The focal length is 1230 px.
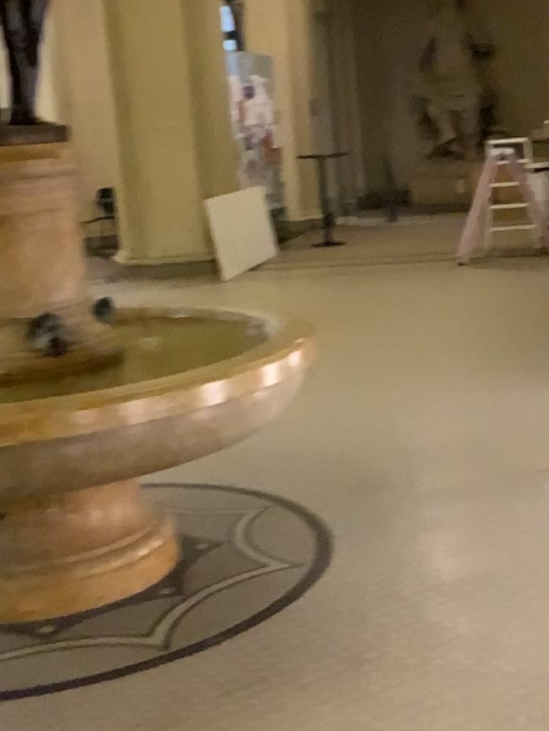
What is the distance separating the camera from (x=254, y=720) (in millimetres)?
3199

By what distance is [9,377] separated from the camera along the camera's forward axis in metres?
4.13

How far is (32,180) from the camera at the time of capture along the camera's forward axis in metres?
4.05

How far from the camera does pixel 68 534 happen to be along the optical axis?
4.24 meters

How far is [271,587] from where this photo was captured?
405 cm

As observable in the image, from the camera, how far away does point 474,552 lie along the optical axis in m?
4.18

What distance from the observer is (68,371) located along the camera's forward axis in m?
4.22
